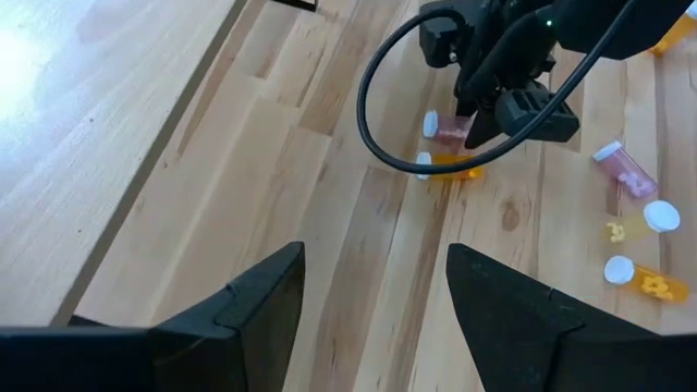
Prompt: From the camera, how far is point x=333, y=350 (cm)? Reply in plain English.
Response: Point x=333, y=350 has a depth from the camera of 30.6 centimeters.

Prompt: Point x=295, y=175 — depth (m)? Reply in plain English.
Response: The range from the camera to point x=295, y=175 is 0.353 meters.

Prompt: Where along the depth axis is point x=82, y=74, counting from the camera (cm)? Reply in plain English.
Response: From the viewpoint of this photo, point x=82, y=74 is 20.5 centimeters away.

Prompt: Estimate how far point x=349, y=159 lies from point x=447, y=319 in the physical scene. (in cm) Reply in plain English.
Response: Between point x=447, y=319 and point x=349, y=159, the distance is 18.0 centimeters.

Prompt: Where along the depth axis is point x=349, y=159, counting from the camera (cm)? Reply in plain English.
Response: In camera coordinates, point x=349, y=159 has a depth of 36.3 centimeters.

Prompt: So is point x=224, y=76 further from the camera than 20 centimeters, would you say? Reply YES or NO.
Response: YES

